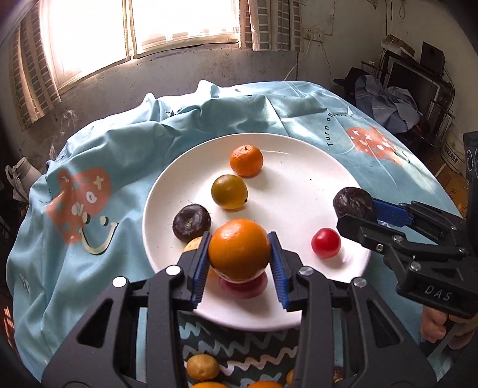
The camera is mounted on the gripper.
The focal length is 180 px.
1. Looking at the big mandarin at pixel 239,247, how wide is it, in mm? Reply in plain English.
The big mandarin at pixel 239,247 is approximately 35 millimetres in width.
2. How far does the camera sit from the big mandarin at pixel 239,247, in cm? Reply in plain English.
The depth of the big mandarin at pixel 239,247 is 9.2 centimetres.
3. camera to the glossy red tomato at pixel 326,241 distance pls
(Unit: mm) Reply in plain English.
The glossy red tomato at pixel 326,241 is at a depth of 156 millimetres.
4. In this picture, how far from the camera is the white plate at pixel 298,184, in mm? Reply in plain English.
The z-distance from the camera to the white plate at pixel 298,184 is 241 millimetres.
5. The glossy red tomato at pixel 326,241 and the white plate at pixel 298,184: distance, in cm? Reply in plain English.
The glossy red tomato at pixel 326,241 and the white plate at pixel 298,184 sit about 10.2 centimetres from each other.
